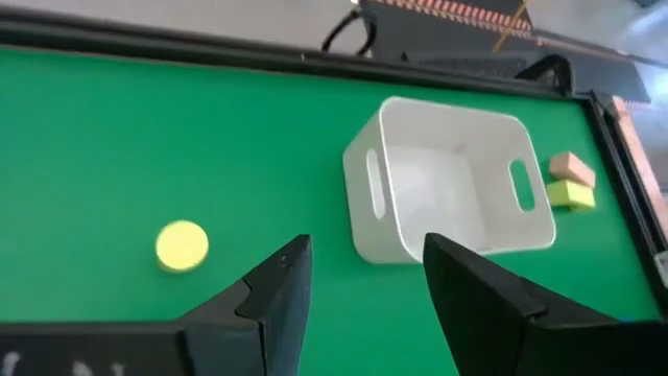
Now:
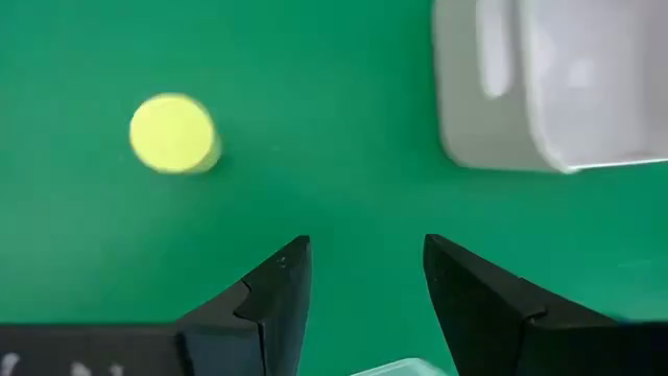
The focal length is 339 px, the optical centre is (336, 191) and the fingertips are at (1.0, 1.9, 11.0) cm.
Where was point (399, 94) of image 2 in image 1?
[324, 215]
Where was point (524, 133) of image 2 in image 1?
[396, 240]
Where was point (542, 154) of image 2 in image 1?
[406, 252]
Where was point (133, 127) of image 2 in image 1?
[159, 237]
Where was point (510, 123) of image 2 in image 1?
[388, 234]
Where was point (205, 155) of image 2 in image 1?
[200, 257]
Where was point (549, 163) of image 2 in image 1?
[411, 256]
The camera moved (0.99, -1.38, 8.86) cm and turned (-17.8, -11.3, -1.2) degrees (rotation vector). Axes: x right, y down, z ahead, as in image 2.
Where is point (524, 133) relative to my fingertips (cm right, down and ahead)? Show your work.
Match in image 1: (396, 240)
Lens distortion: small
Corrected for the turn = (396, 240) rotated by (17.8, 11.3, 1.2) degrees = (469, 135)
Disparity in x = 469 − 524 = -55 px
Pixels from centre = 469 − 336 = 133 px
Depth = (focal length × move right − pixels from centre × move ahead) / disparity = (339 × 0.99 − 133 × 8.86) / (-55) = (335.61 − 1178.38) / (-55) = -842.77 / (-55) = 15.3 cm
Right of the camera = (x − centre x) × depth / focal length = (524 − 336) × 15.3 / 339 = 8.5 cm
Down from the camera = (y − centre y) × depth / focal length = (133 − 191) × 15.3 / 339 = -2.6 cm
Offset = (right, down, depth) − fingertips = (8.5, -2.6, 15.3) − (1.0, 1.9, 11.0) = (7.5, -4.5, 4.3) cm
Between the fingers? no
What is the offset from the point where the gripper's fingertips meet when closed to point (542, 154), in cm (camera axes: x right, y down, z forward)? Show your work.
Match in image 1: (406, 252)
Lens distortion: small
Corrected for the turn = (406, 252) rotated by (17.8, 11.3, 1.2) degrees = (479, 148)
Disparity in x = 479 − 542 = -63 px
Pixels from centre = 479 − 336 = 143 px
Depth = (focal length × move right − pixels from centre × move ahead) / disparity = (339 × 0.99 − 143 × 8.86) / (-63) = (335.61 − 1266.98) / (-63) = -931.37 / (-63) = 14.8 cm
Right of the camera = (x − centre x) × depth / focal length = (542 − 336) × 14.8 / 339 = 9.0 cm
Down from the camera = (y − centre y) × depth / focal length = (154 − 191) × 14.8 / 339 = -1.6 cm
Offset = (right, down, depth) − fingertips = (9.0, -1.6, 14.8) − (1.0, 1.9, 11.0) = (8.0, -3.5, 3.8) cm
Between the fingers? no
